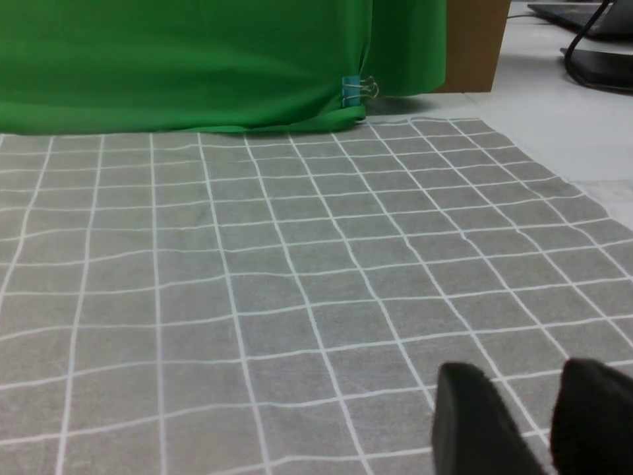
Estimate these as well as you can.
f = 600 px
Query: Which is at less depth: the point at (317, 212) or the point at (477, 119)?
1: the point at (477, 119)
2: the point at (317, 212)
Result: 2
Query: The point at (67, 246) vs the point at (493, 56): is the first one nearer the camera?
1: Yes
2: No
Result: 1
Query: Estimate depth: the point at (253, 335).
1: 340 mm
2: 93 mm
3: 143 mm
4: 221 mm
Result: 1
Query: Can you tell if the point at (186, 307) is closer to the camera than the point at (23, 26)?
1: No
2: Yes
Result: 2
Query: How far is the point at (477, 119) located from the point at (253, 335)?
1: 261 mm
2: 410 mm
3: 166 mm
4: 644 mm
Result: 2
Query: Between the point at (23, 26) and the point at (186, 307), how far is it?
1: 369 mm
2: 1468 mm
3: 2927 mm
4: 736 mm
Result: 1
